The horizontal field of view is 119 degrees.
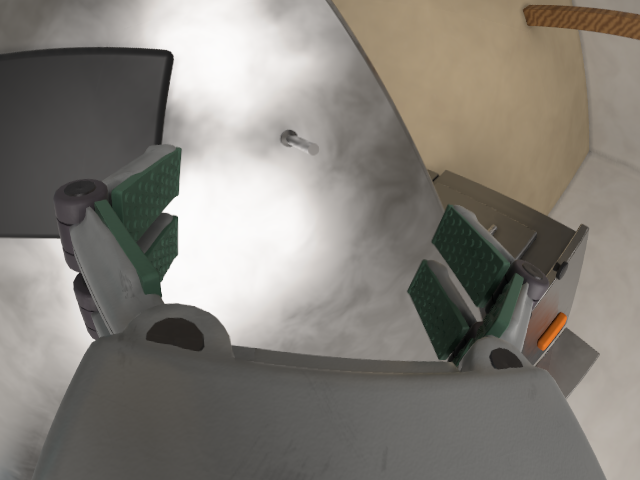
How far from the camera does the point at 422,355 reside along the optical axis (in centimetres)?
50.8

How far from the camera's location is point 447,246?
122 mm

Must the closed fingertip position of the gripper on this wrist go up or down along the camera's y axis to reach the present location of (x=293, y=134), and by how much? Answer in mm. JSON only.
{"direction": "up", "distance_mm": 77}

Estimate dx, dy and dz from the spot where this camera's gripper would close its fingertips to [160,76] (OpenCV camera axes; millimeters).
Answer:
(-99, -101, 33)

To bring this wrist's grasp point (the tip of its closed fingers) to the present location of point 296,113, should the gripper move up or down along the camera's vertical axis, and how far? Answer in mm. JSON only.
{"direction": "up", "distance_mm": 95}

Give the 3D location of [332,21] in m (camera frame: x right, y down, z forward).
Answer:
(0.010, -0.174, 0.202)

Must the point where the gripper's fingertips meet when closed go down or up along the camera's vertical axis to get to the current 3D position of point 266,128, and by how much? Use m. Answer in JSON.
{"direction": "up", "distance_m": 0.081}

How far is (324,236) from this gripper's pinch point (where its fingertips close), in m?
0.165

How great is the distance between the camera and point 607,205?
2.004 meters

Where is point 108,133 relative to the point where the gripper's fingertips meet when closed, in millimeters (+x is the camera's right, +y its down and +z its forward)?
(-136, -66, 33)

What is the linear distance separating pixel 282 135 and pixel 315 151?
0.048 m

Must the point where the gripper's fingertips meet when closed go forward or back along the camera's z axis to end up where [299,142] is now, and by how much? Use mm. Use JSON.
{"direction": "forward", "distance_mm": 77}

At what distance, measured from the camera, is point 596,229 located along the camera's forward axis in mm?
1987

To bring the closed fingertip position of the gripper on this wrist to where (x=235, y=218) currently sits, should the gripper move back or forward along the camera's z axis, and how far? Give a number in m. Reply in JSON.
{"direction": "forward", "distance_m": 0.118}

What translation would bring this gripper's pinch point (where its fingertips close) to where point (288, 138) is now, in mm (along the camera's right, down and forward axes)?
(-20, -72, 95)

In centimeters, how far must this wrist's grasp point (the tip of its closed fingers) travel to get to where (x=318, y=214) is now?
15.2

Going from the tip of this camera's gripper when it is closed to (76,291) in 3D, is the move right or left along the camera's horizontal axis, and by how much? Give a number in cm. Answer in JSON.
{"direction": "left", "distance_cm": 6.8}

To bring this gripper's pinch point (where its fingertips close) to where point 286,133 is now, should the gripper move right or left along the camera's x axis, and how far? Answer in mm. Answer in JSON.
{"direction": "left", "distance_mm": 22}
